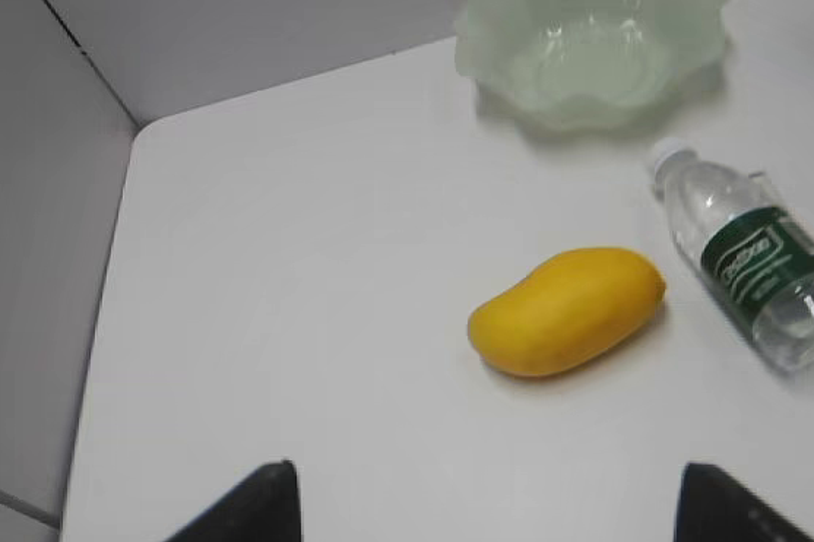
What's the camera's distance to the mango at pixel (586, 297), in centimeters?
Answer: It's about 40.6 cm away.
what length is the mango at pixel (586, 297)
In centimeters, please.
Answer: Around 10.8 cm long.
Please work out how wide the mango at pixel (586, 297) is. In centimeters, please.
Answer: Roughly 6.3 cm.
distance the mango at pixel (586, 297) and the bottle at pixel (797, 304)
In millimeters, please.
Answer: Approximately 108 mm.
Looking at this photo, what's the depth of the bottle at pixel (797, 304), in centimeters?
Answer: Somewhere near 37.5 cm.
